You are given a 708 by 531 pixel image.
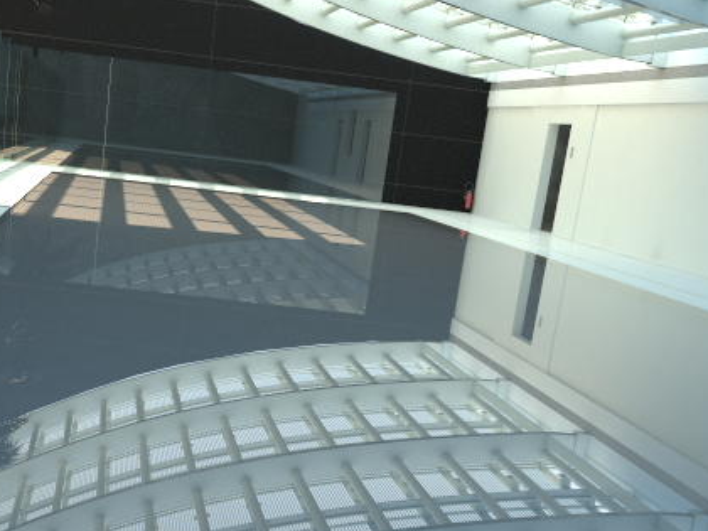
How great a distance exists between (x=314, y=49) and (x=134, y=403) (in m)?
32.8

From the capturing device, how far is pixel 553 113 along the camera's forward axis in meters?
34.7

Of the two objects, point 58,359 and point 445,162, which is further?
point 445,162

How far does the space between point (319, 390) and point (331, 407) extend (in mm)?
545

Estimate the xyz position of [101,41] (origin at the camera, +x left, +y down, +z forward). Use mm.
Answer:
(6329, -5424, 39090)

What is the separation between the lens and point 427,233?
2873 centimetres

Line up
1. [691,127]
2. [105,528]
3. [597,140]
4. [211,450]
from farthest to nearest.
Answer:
1. [597,140]
2. [691,127]
3. [211,450]
4. [105,528]

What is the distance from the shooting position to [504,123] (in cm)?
3894

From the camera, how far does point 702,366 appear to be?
41.6 ft

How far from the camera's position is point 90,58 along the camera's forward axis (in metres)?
37.8

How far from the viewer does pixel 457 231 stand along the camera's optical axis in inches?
1215

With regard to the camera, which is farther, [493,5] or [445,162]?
[445,162]

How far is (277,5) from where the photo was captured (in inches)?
1542

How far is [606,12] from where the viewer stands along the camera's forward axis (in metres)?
25.9

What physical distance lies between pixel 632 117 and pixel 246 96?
11.9 meters

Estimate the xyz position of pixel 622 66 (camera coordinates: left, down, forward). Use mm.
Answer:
(-5017, -3541, 30465)

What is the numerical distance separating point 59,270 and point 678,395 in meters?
5.94

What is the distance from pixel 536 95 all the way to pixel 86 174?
10.6 metres

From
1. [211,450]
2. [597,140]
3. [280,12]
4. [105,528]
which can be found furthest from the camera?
[280,12]

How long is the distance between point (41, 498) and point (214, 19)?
3480cm

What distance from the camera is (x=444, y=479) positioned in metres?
6.80

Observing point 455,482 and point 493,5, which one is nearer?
point 455,482

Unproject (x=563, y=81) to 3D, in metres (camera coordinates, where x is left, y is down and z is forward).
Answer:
(-4.42, -3.71, 34.27)
